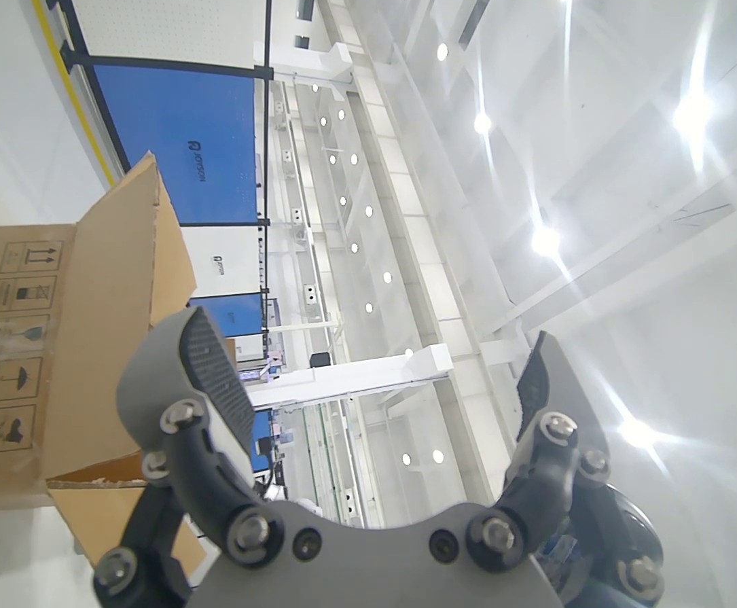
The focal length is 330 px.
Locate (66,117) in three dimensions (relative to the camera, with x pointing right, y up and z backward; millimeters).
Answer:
(-1690, 1044, -1752)

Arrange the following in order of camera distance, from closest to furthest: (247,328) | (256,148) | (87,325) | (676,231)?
1. (87,325)
2. (256,148)
3. (676,231)
4. (247,328)

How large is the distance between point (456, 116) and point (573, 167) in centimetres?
247.7

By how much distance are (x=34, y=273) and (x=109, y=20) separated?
2317 mm

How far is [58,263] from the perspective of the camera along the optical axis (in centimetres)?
28.4

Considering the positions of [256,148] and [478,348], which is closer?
[256,148]

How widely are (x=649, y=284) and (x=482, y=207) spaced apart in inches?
105.17

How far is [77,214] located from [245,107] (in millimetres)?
1225

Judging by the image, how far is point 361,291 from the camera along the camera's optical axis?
8090mm

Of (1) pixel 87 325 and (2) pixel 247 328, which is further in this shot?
(2) pixel 247 328

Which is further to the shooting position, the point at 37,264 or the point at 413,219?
the point at 413,219

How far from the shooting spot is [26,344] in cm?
24.9

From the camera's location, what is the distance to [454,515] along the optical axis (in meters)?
0.062

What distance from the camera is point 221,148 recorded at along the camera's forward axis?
2410 mm

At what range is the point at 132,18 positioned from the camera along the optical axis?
1681mm

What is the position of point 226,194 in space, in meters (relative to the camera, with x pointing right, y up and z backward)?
(-1.198, 0.925, -2.762)

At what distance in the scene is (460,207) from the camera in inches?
217.97

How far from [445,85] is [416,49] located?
1.215 meters

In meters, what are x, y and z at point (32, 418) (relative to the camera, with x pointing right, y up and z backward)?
(-0.251, -0.085, -0.228)

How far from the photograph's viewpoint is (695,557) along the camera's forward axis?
114.07 inches

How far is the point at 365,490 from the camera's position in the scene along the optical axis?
266.38 inches

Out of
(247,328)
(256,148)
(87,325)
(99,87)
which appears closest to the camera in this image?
(87,325)

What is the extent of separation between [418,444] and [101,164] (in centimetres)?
616.2
